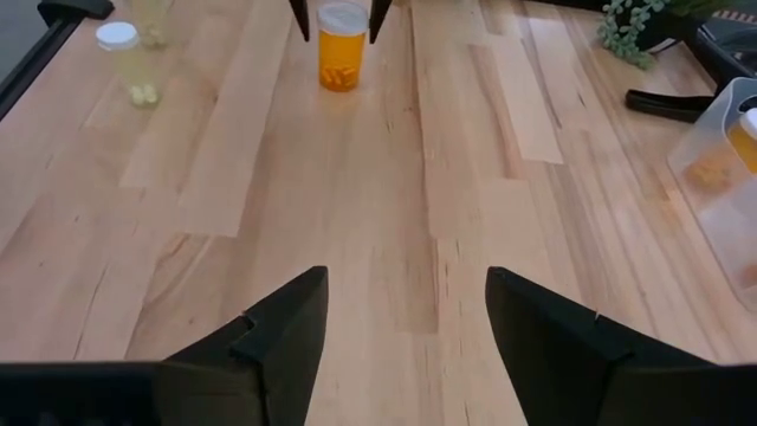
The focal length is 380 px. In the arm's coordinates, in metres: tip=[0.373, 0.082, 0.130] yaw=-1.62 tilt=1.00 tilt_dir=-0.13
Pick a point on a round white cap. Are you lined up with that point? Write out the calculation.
Round white cap: at (748, 122)
Going straight down, the gripper lands at: (365, 389)
Gap right in the image ~ 0.304 m
Gap up in the image ~ 0.196 m
Image right, in the arm's axes = (cos(yaw), sin(yaw)) = (cos(-1.62), sin(-1.62)) = (-0.049, -0.999)
Image up, in the arm's axes = (-sin(yaw), cos(yaw)) = (0.999, -0.049)
Move = gap right * image right + gap up * image up = 0.304 * (-0.049, -0.999) + 0.196 * (0.999, -0.049) = (0.181, -0.313) m
New position = tip + move = (0.373, 0.082) + (0.181, -0.313) = (0.554, -0.231) m
Length of the move = sqrt(0.181**2 + (-0.313)**2) = 0.362 m
Lined up (within 0.02 m)? 0.362 >= 0.02, so no
